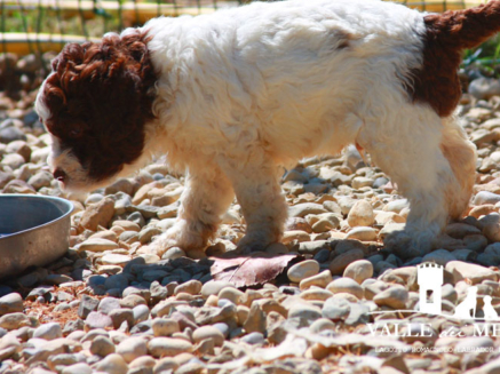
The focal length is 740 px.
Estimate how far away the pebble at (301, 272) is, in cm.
330.5
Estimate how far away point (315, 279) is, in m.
3.19
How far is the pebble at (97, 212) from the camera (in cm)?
450.0
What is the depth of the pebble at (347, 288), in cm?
306.8
